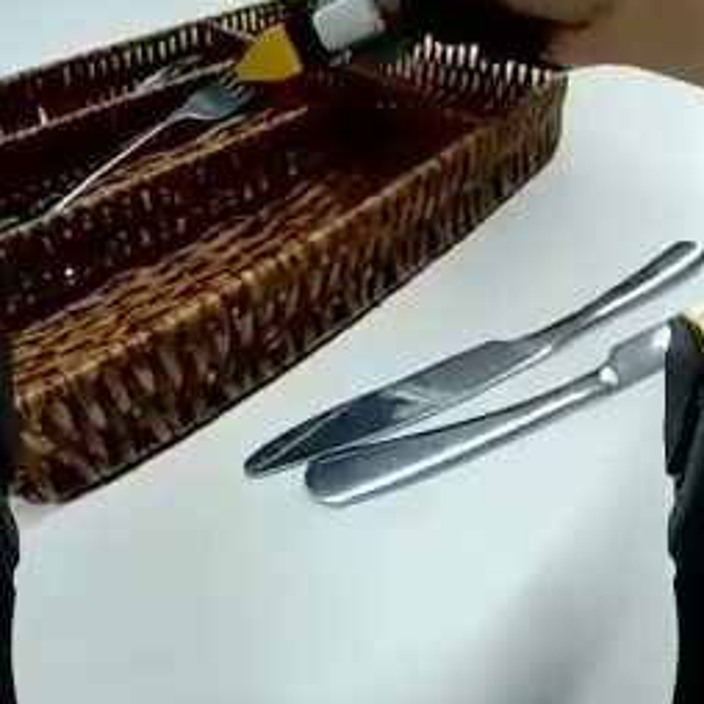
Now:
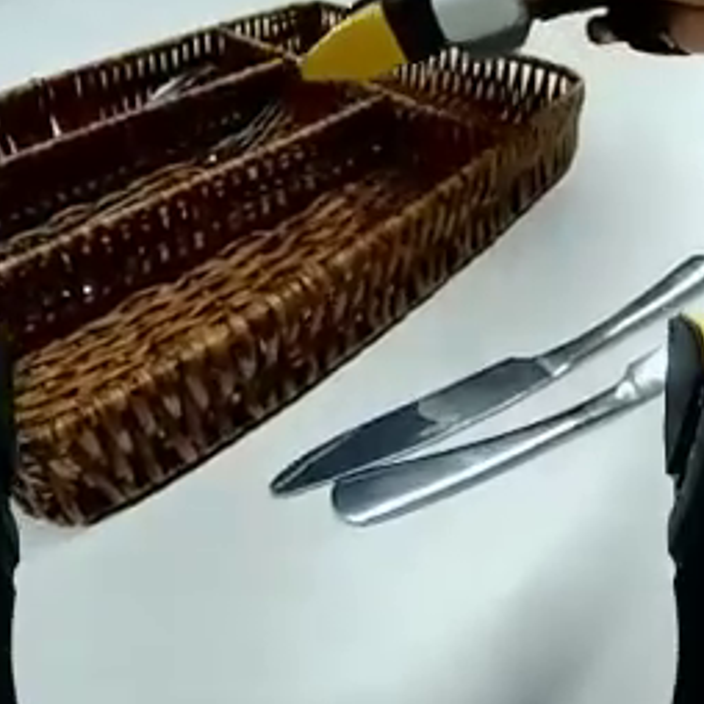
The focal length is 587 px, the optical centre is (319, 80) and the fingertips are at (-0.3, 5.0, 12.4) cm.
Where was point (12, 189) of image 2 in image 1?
out of view
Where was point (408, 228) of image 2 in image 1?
[387, 210]
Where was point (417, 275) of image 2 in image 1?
[395, 258]
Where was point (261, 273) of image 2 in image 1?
[242, 256]
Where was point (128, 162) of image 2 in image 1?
[113, 149]
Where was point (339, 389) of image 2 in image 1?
[317, 370]
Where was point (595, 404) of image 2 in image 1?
[576, 386]
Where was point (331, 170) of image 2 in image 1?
[313, 157]
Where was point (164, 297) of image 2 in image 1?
[144, 280]
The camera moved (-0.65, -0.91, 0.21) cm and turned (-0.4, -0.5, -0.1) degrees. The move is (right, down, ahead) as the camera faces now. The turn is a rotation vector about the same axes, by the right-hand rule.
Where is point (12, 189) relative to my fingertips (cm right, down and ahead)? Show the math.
Match in image 1: out of view, so can't triangulate
Estimated depth ~ 26.8 cm
Right of the camera ~ -15.8 cm
Down from the camera ~ 5.6 cm
From the fingertips = (right, down, depth) - fingertips = (-15.8, 5.6, 26.8) - (-0.3, 5.0, 12.4) = (-15.5, 0.6, 14.4) cm
Would closing now pinch that exact spot? no
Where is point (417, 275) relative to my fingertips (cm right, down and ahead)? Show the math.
Match in image 1: (395, 258)
Lens distortion: too large to triangulate
Estimated depth ~ 22.8 cm
Right of the camera ~ 4.0 cm
Down from the camera ~ 8.0 cm
From the fingertips = (right, down, depth) - fingertips = (4.0, 8.0, 22.8) - (-0.3, 5.0, 12.4) = (4.3, 3.0, 10.4) cm
Would closing now pinch that exact spot? no
